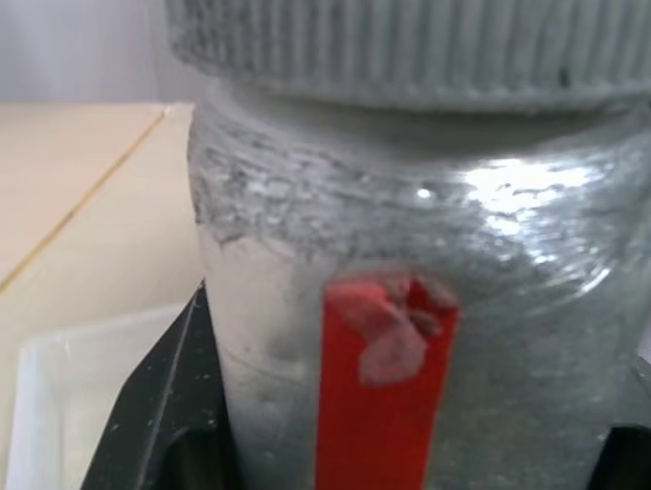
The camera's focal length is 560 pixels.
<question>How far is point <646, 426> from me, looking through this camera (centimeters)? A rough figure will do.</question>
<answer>Roughly 6cm.</answer>
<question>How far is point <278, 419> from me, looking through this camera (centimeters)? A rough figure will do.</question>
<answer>Roughly 6cm.</answer>
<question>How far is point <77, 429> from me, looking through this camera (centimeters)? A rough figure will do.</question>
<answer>Roughly 25cm.</answer>
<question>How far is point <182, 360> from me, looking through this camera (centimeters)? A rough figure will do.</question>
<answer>Roughly 7cm.</answer>
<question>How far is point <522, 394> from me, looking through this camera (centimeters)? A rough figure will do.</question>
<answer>Roughly 5cm.</answer>
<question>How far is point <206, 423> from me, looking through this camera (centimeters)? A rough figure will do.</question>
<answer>Roughly 6cm.</answer>
